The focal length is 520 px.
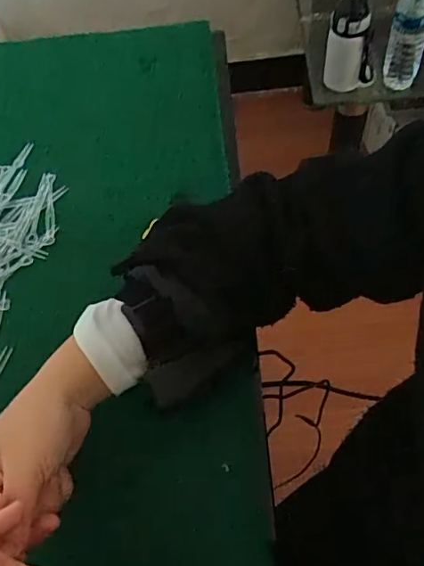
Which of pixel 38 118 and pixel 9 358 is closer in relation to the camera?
pixel 9 358

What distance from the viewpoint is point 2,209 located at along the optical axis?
20.35 inches

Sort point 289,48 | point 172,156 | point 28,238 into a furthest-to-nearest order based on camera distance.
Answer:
point 289,48, point 172,156, point 28,238

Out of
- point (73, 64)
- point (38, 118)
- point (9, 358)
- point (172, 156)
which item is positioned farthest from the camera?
point (172, 156)

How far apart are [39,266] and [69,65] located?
14.38 inches

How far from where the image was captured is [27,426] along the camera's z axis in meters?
0.33

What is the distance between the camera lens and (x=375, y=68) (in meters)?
1.00

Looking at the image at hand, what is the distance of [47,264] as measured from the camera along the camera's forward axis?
485 mm

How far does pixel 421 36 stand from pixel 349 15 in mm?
138

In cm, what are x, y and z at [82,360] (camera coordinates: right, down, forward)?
(-8.8, 5.2, 35.2)

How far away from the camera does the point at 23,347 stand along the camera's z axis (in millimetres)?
437

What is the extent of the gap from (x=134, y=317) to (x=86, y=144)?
0.58 metres

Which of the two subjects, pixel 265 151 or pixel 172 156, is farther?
pixel 265 151

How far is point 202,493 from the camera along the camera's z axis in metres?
0.51

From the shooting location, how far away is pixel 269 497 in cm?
51.3

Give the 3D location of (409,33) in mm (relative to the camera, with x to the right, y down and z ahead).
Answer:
(349, -440, 927)

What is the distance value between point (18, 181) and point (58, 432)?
1.007 feet

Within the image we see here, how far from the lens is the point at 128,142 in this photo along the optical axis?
863 millimetres

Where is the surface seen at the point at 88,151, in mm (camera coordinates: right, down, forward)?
(-207, -219, 880)

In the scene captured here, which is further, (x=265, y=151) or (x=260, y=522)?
(x=265, y=151)

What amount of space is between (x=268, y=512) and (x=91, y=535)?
171mm

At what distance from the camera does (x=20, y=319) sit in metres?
0.45

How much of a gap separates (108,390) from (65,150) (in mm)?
610
